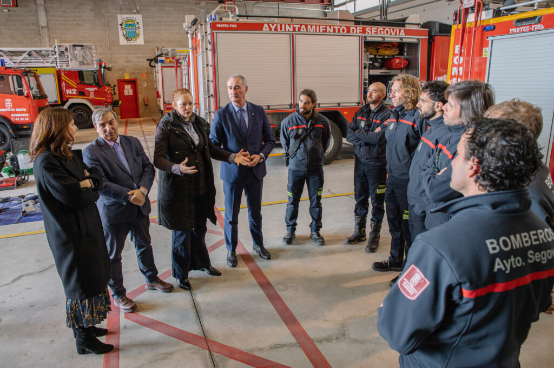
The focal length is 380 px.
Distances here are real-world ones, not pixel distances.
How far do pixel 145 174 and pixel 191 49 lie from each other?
6094 mm

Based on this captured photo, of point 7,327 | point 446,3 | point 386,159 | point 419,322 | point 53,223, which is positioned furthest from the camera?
point 446,3

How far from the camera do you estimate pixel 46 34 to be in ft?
57.3

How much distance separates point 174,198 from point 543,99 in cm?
441

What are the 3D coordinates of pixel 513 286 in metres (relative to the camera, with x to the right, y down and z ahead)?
(0.71, 0.31, 1.16)

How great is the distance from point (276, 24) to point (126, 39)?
13833mm

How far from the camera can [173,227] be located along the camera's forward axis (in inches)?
130

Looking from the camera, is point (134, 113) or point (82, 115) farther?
point (134, 113)

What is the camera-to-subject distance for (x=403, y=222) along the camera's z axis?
3541 mm

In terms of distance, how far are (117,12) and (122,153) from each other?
18.3m

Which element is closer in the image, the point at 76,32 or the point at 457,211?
the point at 457,211

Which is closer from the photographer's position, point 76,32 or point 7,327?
point 7,327

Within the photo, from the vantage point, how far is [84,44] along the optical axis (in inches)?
576

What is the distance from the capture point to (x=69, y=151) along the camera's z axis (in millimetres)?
2449

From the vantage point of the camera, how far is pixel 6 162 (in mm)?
8625

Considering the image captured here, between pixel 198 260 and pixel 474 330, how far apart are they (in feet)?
9.36

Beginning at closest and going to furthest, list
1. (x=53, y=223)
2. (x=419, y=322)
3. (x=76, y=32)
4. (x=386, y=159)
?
(x=419, y=322)
(x=53, y=223)
(x=386, y=159)
(x=76, y=32)

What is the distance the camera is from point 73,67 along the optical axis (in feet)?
48.5

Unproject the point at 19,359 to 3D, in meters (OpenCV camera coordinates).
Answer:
(-1.77, 1.20, 2.64)

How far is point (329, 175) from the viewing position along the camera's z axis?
7.56 meters

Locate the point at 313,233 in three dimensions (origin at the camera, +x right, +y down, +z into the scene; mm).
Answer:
(431, 588, 4543)

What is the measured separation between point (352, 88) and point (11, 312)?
7260 mm

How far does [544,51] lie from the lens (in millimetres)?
4555
